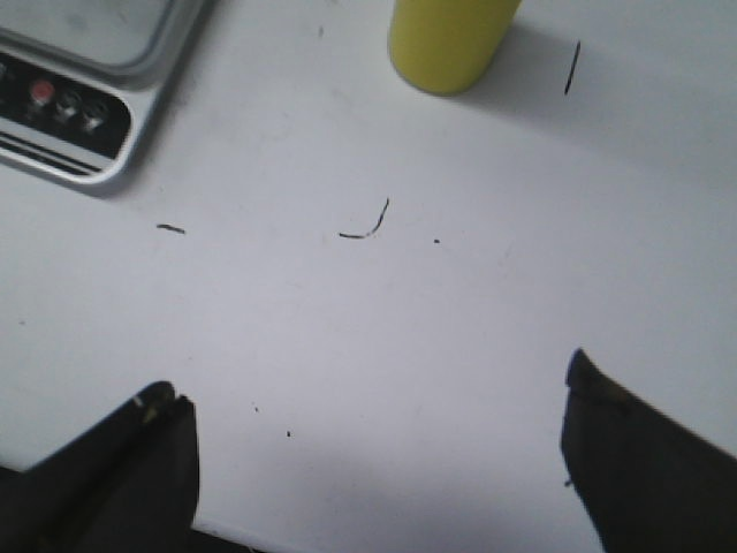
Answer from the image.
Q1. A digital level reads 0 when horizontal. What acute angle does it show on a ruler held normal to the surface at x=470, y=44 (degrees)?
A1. 1

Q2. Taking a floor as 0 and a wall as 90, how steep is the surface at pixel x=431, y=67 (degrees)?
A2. 88

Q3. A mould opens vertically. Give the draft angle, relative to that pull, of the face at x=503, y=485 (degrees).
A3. 90

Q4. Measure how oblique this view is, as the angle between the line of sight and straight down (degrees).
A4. 15

